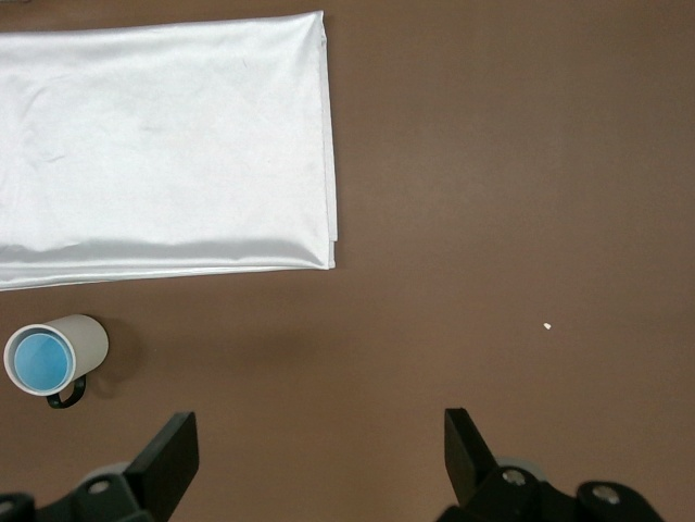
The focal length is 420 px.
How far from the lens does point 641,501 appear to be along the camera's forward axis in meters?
0.095

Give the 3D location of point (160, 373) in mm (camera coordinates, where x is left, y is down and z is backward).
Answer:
(283, 165, -622)

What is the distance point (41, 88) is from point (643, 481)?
1.042 meters

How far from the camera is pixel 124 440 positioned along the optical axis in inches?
24.89

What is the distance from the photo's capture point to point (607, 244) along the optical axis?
589mm

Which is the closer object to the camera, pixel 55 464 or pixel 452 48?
pixel 452 48

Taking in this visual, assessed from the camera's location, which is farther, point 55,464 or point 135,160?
point 55,464

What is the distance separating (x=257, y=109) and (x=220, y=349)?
0.349m

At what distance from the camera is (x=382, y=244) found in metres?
0.599

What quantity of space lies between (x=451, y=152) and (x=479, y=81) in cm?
10.5

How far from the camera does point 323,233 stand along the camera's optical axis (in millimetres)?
592

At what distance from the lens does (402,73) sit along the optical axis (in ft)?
1.905

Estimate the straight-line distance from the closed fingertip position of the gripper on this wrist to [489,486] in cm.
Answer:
7.6

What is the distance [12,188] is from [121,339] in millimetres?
269

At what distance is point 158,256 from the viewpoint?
60.1 centimetres

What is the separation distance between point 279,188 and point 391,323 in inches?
9.83

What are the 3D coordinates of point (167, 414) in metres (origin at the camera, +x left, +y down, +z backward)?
(0.274, 0.228, -0.627)

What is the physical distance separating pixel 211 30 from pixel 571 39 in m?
0.498

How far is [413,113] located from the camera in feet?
1.917

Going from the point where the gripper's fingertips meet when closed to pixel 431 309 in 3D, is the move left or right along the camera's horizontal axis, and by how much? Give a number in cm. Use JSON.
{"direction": "right", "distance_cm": 12.8}

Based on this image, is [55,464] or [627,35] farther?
[55,464]

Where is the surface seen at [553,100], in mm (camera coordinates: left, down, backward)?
(-281, -224, -577)

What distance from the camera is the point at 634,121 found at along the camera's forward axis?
0.575 meters

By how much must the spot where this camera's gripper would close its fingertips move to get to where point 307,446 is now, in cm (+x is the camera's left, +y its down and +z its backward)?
(5.2, 21.3, -46.0)

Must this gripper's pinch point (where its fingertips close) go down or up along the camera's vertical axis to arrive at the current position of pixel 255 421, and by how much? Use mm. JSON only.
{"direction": "down", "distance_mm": 176}
